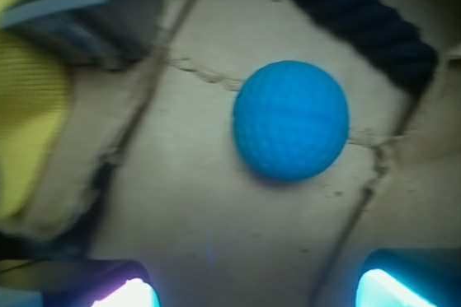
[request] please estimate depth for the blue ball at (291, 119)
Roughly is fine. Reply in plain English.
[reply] In camera coordinates, the blue ball at (291, 119) has a depth of 9 centimeters.
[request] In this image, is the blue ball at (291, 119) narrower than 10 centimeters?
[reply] Yes
